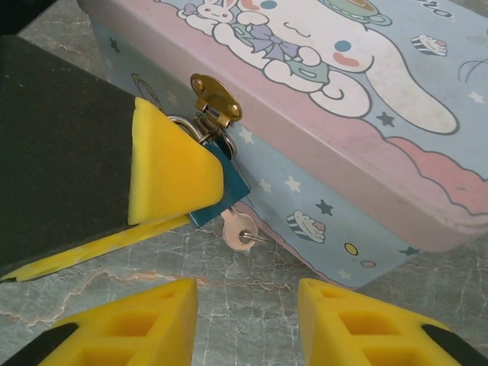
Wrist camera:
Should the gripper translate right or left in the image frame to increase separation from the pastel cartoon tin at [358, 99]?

Left

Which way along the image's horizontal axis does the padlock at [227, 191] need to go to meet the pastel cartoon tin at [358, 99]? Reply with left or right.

Right

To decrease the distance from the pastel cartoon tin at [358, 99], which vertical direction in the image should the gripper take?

Up

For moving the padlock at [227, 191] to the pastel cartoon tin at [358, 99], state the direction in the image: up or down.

Up

